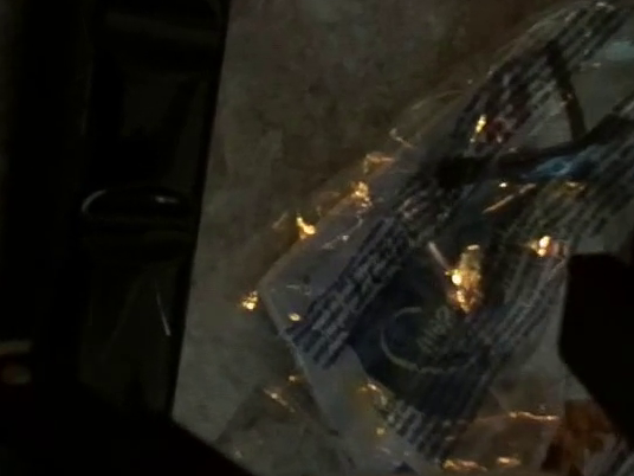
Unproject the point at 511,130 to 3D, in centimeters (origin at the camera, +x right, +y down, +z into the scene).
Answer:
(6.1, -3.5, 28.8)

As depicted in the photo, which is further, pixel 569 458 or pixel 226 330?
pixel 569 458

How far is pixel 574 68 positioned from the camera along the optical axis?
297mm

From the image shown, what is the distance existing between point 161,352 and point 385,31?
12.5 centimetres

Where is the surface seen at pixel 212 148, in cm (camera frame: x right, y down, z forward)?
(-2.9, -2.5, 23.8)

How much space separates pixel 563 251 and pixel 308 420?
0.093 m

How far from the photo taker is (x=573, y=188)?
28.2 centimetres

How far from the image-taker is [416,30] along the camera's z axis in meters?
0.282

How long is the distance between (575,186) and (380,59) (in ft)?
0.233

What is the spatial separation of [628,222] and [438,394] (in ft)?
0.270

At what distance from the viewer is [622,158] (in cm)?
28.4

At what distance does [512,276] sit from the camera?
274 mm

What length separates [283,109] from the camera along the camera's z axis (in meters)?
0.252

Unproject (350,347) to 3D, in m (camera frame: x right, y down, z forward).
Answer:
(0.009, 0.032, 0.264)

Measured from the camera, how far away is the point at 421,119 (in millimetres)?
285

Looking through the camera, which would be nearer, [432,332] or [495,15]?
[432,332]

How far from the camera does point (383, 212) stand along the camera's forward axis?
0.885ft

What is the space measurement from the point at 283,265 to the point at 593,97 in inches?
4.51

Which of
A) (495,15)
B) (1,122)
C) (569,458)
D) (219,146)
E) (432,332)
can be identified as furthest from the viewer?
(569,458)

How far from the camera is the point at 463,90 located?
11.52 inches

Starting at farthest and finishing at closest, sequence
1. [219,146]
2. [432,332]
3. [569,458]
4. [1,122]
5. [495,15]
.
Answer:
[569,458]
[495,15]
[432,332]
[219,146]
[1,122]

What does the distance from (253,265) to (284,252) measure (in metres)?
0.011

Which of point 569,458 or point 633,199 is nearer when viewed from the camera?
point 633,199
